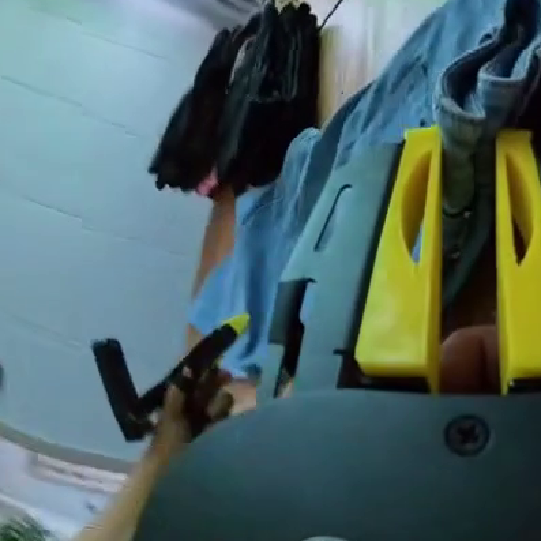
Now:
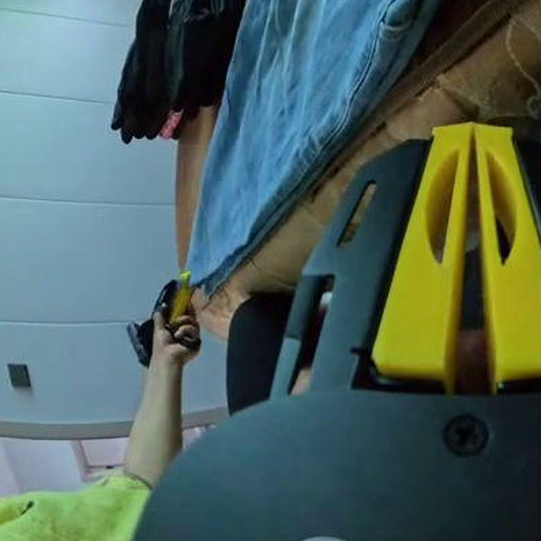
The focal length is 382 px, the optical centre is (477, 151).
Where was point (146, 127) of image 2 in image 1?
[184, 180]
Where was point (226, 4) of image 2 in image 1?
[299, 90]
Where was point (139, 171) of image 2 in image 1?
[166, 216]
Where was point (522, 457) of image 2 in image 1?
on the gripper
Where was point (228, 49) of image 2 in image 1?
[292, 138]
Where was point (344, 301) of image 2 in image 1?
on the gripper
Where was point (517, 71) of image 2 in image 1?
out of view
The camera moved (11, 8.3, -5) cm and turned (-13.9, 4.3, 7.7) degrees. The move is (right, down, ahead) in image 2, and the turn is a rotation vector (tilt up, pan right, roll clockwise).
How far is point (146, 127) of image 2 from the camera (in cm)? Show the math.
Match in image 1: (184, 180)
Lens distortion: too large to triangulate
Estimated depth ~ 116.1 cm
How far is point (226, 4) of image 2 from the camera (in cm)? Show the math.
Match in image 1: (299, 90)
Lens distortion: too large to triangulate
Estimated depth ~ 69.4 cm
